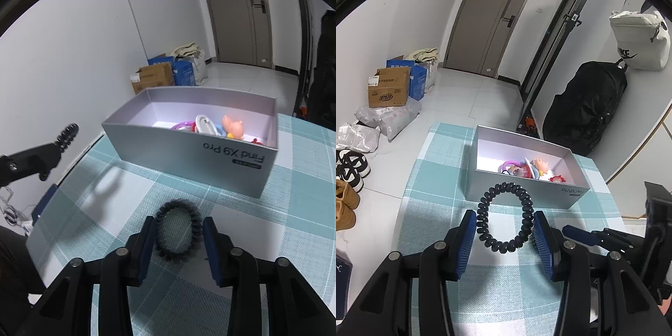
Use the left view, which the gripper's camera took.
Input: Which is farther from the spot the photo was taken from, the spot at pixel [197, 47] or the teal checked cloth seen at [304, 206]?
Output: the spot at pixel [197, 47]
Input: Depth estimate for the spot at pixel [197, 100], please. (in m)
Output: about 0.195 m
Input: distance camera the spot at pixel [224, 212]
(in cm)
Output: about 13.3 cm
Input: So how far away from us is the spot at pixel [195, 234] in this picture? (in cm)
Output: about 12.5 cm
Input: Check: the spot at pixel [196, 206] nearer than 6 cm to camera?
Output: no
